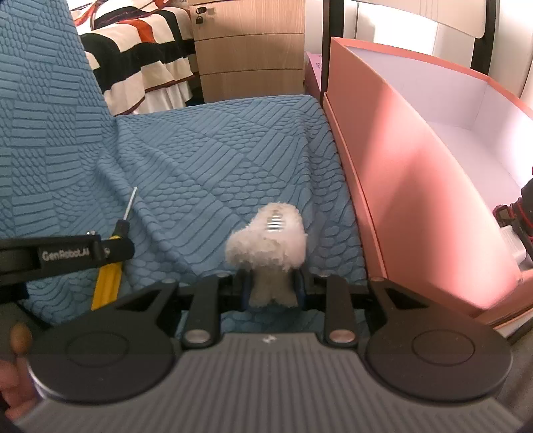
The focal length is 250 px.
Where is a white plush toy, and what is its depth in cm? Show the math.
Location: (270, 245)
Edge pixels: (225, 255), (305, 255)
Apparent size = 305 - 225 = 80 px
Real size ≈ 3.6 cm
Depth = focal length · real size / apparent size = 250 · 3.6 / 80 = 11.2 cm
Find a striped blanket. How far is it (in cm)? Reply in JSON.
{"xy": [139, 48], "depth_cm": 50.1}
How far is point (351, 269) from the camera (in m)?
0.183
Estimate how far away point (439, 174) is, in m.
0.091
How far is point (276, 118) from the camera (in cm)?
33.6
